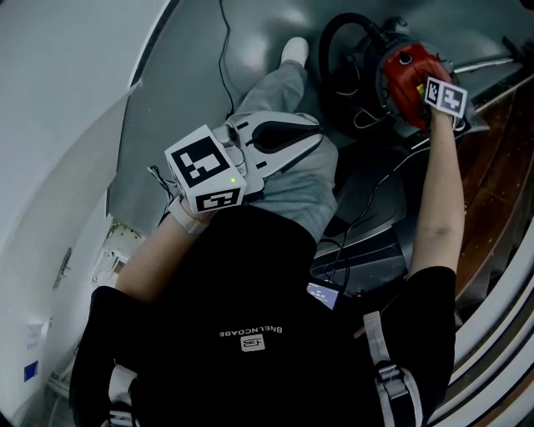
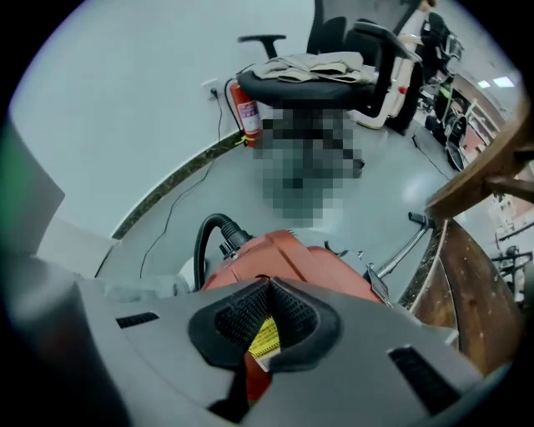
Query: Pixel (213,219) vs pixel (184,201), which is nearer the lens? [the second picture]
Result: pixel (213,219)
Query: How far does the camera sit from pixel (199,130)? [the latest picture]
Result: 24.8 inches
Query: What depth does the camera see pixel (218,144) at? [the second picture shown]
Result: 30.4 inches
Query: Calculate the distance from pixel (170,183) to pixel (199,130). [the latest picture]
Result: 16.2 inches
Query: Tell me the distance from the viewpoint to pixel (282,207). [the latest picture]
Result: 25.3 inches
